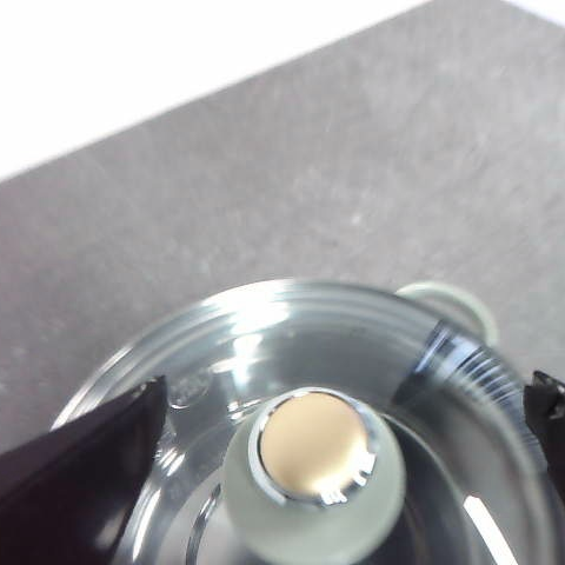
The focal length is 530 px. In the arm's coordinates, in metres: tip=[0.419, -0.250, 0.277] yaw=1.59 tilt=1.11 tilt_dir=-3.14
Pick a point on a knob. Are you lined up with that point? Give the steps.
Knob: at (313, 472)
Where the gripper would land, going straight down: (342, 522)
Gap right in the image ≈ -0.011 m
Gap up in the image ≈ 0.009 m
Image right, in the arm's axes = (cos(yaw), sin(yaw)) = (cos(1.59), sin(1.59)) = (-0.019, 1.000)
Image up, in the arm's axes = (-sin(yaw), cos(yaw)) = (-1.000, -0.019)
Move = gap right * image right + gap up * image up = -0.011 * (-0.019, 1.000) + 0.009 * (-1.000, -0.019) = (-0.009, -0.011) m
Target = tip + move = (0.419, -0.250) + (-0.009, -0.011) = (0.410, -0.261) m
Length of the move = sqrt((-0.009)^2 + (-0.011)^2) = 0.014 m
Lined up (within 0.02 m)? 0.014 < 0.02, so yes
